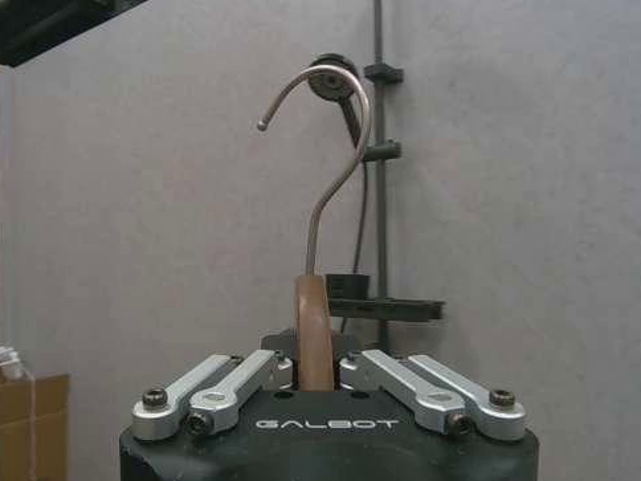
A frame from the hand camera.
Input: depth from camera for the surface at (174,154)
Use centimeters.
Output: about 135.4 centimeters
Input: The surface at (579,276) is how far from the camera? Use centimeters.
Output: about 81.7 centimeters
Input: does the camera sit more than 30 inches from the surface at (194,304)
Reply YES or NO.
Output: YES
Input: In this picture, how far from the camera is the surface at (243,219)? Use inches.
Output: about 47.8 inches
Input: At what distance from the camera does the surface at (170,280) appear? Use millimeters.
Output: about 1352 millimeters
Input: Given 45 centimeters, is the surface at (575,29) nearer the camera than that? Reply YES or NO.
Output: NO
